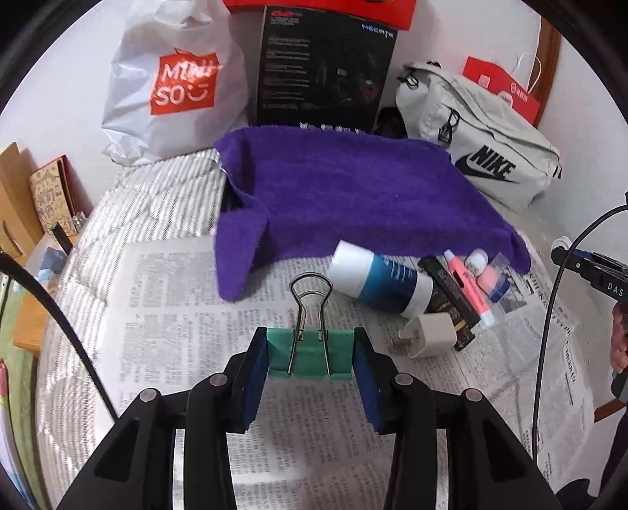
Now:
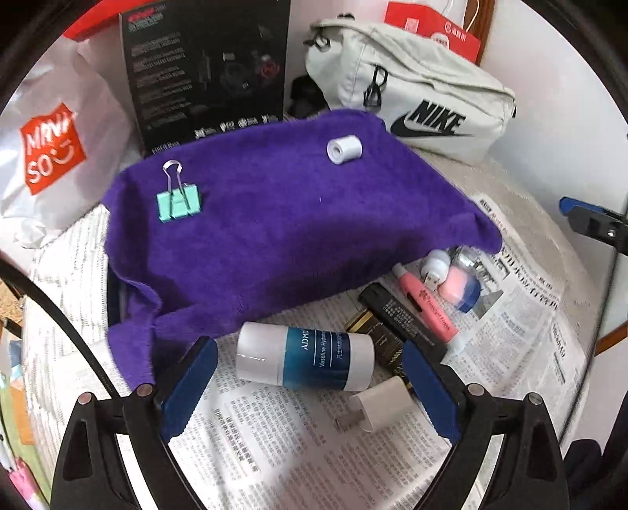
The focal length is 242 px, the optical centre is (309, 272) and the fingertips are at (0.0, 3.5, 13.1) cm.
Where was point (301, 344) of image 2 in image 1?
[383, 263]
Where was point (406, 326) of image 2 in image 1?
[452, 290]
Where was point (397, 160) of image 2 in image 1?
[458, 186]
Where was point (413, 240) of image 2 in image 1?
[464, 231]
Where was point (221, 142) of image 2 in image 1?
[325, 134]
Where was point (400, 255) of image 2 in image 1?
[453, 243]
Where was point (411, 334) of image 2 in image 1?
[455, 296]
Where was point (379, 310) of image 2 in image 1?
[433, 273]
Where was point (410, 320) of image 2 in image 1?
[455, 287]
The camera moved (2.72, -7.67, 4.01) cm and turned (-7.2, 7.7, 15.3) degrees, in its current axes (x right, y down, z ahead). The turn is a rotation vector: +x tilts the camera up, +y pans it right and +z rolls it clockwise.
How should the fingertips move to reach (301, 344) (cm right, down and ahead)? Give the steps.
In image 1: (383, 263)
Lens distortion: small
Without the rotation = (383, 263) rotated by (7.2, -7.7, -15.3) degrees = (341, 218)
Shift in y = 218 - 344 = -126 px
Pixels from centre = 218 - 272 = -54 px
Depth = (focal length * move down - pixels from centre * move ahead) / shift = (242 * (-7.67) - (-54) * 4.01) / (-126) = (-1856.14 - (-216.54)) / (-126) = -1639.6 / (-126) = 13.0 cm
Right of the camera = (x - centre x) * depth / focal length = (301 - 309) * 13.0 / 242 = -0.4 cm
Down from the camera = (y - centre y) * depth / focal length = (344 - 272) * 13.0 / 242 = 3.9 cm
Offset = (right, down, depth) - fingertips = (-0.4, 3.9, 13.0) - (0.0, 3.5, 13.1) = (-0.4, 0.4, -0.1) cm
If I closed now, would that point be between the fingertips? yes
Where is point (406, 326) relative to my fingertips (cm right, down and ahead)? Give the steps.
In image 1: (452, 290)
Lens distortion: too large to triangulate
Estimated depth ≈ 15.7 cm
Right of the camera ≈ 6.8 cm
Down from the camera ≈ 3.8 cm
Offset = (right, down, depth) - fingertips = (6.8, 3.8, 15.7) - (0.0, 3.5, 13.1) = (6.8, 0.3, 2.6) cm
If I closed now, would that point be between the fingertips? no
